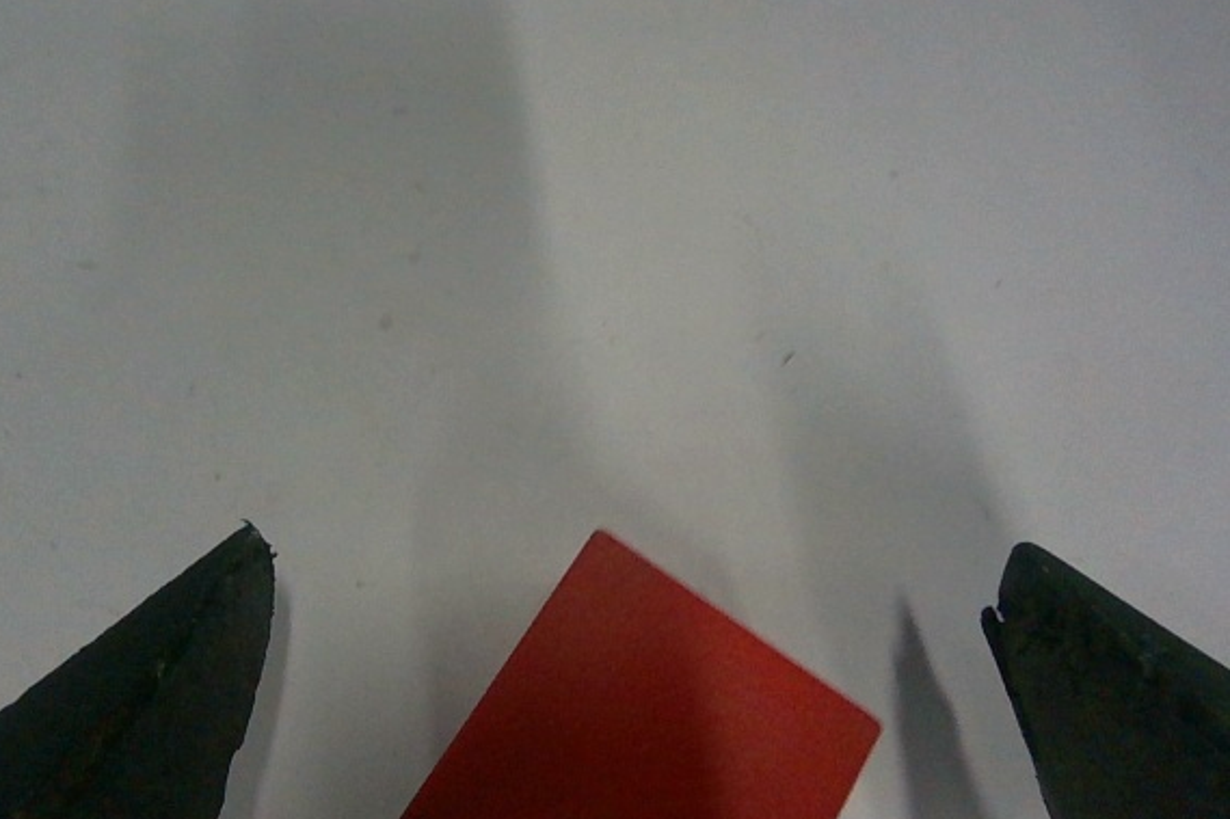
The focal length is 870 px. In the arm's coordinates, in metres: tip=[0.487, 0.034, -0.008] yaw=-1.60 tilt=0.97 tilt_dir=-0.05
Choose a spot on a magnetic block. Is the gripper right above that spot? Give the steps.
Magnetic block: at (640, 737)
Where the gripper would land: (632, 569)
Gap right in the image ≈ 0.000 m
Gap up in the image ≈ -0.018 m
Image right, in the arm's axes = (cos(yaw), sin(yaw)) = (cos(-1.60), sin(-1.60)) = (-0.029, -1.000)
Image up, in the arm's axes = (-sin(yaw), cos(yaw)) = (1.000, -0.029)
Move = gap right · image right + gap up · image up = 0.000 · (-0.029, -1.000) + (-0.018) · (1.000, -0.029) = (-0.018, 0.001) m
Goal = tip + move = (0.487, 0.034) + (-0.018, 0.001) = (0.469, 0.035) m
Distance to move = √((-0.018)² + 0.001²) = 0.018 m
Lined up (within 0.02 m)? 0.018 < 0.02, so yes
